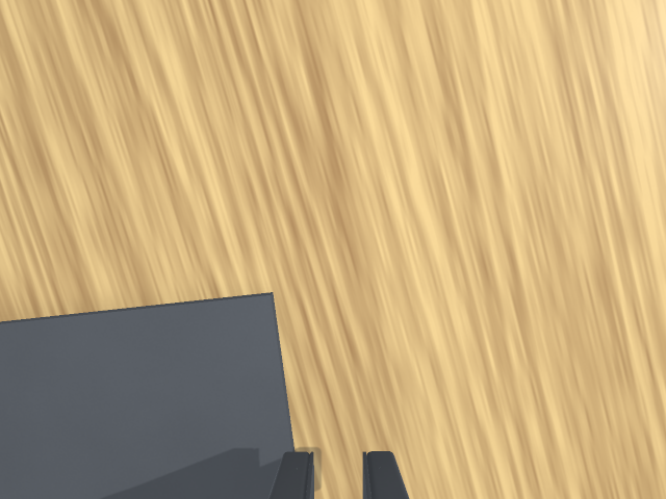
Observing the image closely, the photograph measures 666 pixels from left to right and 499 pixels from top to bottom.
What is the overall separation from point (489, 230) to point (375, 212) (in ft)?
0.110

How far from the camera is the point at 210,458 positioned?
0.520ft

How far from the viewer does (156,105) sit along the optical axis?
150mm

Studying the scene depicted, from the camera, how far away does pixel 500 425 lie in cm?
15.6

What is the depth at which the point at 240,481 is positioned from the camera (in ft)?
0.521

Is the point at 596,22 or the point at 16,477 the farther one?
the point at 16,477

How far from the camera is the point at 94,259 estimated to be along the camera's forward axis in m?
0.157

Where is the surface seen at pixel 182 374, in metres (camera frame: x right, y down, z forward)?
(-0.045, 0.038, 0.156)

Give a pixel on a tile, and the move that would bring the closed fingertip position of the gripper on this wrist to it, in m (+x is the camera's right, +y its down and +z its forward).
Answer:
(145, 402), offset (-0.059, -0.015, 0.017)

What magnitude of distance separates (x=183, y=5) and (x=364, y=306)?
0.101 m

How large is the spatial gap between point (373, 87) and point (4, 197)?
115mm

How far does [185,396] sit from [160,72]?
9.6 cm

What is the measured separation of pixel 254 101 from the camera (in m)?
0.148

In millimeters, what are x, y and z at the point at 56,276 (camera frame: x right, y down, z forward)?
(-85, 8, 158)

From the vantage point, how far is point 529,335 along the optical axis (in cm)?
15.2

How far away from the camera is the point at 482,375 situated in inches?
6.08
